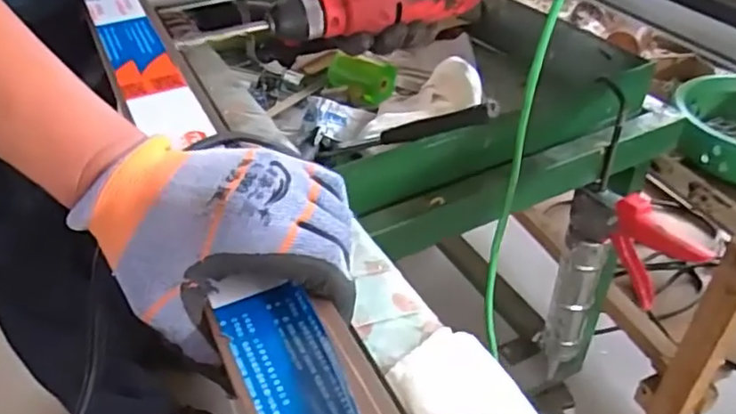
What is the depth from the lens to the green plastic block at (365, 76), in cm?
88.7
